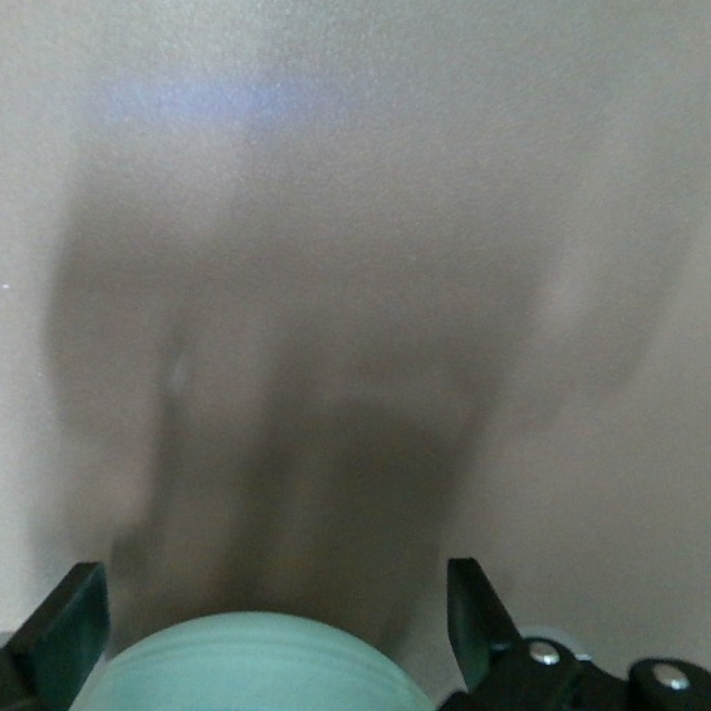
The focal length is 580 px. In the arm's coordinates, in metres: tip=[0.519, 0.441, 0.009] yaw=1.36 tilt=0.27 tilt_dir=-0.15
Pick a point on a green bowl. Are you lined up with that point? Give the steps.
Green bowl: pixel (272, 670)
Where the gripper would land: (280, 567)
Error right in the image ≈ -0.001 m
Error up in the image ≈ -0.003 m
Image right, in the arm's axes = (cos(yaw), sin(yaw)) = (cos(1.36), sin(1.36)) = (0.209, 0.978)
Image up, in the arm's axes = (-sin(yaw), cos(yaw)) = (-0.978, 0.209)
Move = error right × image right + error up × image up = -0.001 × (0.209, 0.978) + (-0.003) × (-0.978, 0.209) = (0.003, -0.002) m
Target = tip + move = (0.519, 0.441) + (0.003, -0.002) = (0.522, 0.439) m
Length of the move = √(0.003² + (-0.002)²) = 0.004 m
Lined up (within 0.02 m)? 0.004 < 0.02, so yes
